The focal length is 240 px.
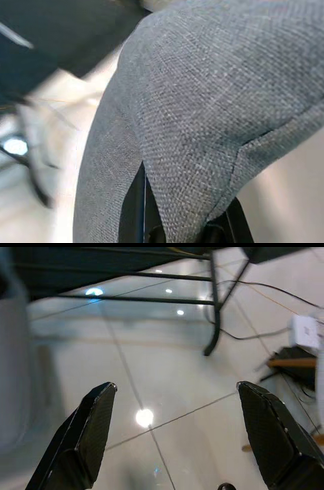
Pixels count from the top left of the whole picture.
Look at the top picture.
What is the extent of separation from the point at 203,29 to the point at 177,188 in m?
0.05

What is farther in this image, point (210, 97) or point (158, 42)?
point (158, 42)

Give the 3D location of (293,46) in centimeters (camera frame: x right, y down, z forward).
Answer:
(3.1, -1.8, 5.8)

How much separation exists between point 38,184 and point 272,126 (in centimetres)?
95.0

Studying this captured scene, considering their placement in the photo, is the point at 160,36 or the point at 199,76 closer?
the point at 199,76

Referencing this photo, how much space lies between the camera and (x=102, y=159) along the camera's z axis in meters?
0.14

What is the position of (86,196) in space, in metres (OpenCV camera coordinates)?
(-0.045, 0.045, 0.143)

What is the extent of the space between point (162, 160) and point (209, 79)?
0.03m

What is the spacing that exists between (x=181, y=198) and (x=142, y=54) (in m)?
0.06

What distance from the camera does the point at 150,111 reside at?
0.240ft

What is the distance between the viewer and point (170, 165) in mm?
64

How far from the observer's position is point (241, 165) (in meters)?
0.06

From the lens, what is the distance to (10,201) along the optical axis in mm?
829

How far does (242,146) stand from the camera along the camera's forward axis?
2.40 inches

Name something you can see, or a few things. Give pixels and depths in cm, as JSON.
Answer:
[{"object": "grey cloth", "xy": [213, 97], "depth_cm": 6.2}]

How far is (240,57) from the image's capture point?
62 mm

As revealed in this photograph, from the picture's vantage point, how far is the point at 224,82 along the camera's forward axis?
0.06 meters

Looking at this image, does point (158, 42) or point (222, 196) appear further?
point (158, 42)
